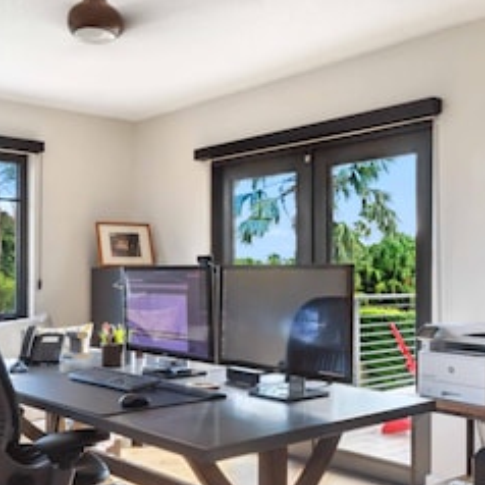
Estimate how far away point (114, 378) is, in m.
2.432
